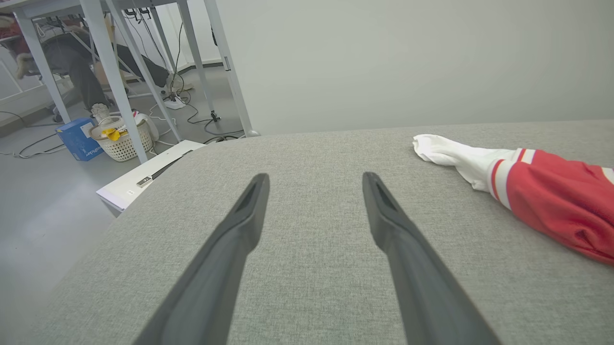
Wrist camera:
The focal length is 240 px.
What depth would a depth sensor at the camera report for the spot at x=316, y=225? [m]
0.217

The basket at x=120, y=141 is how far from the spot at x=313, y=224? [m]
1.258

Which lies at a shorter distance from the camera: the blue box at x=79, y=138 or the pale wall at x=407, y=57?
pale wall

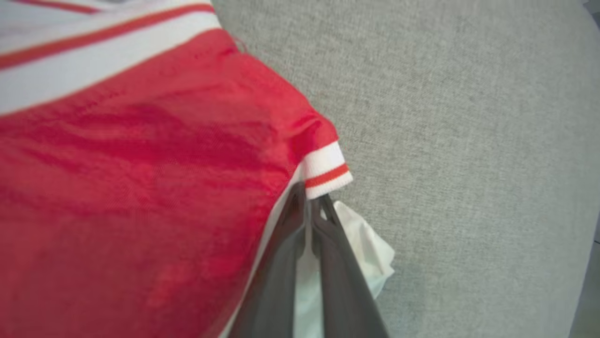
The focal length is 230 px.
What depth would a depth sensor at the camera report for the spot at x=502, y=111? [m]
0.121

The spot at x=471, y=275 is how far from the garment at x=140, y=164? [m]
0.163

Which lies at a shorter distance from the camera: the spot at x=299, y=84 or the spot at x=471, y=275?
spot at x=299, y=84

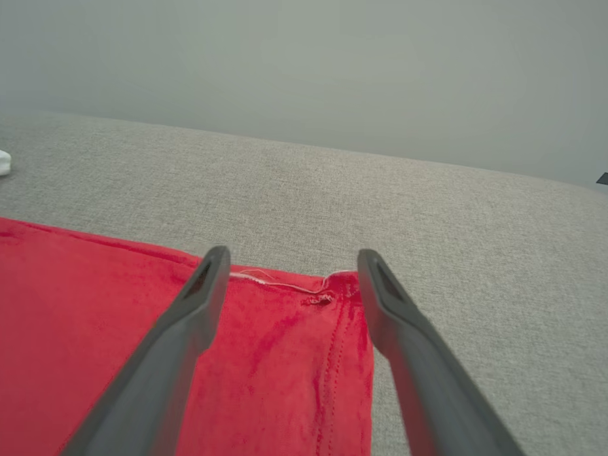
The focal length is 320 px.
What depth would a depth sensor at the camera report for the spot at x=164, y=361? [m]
0.065

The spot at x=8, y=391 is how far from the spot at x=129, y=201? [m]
0.129

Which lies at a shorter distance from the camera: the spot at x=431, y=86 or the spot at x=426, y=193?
spot at x=426, y=193

